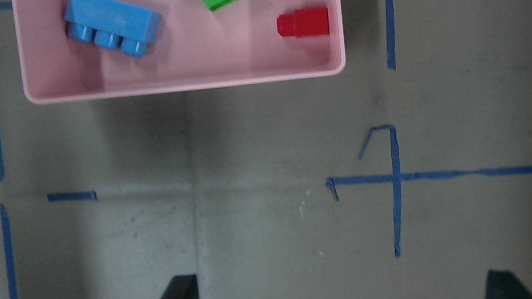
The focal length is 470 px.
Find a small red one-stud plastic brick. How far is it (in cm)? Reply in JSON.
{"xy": [308, 22], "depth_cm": 53.1}
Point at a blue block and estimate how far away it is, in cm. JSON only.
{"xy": [97, 19], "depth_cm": 52.6}
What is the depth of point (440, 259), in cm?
59.0
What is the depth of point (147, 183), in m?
0.580
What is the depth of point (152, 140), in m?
0.576
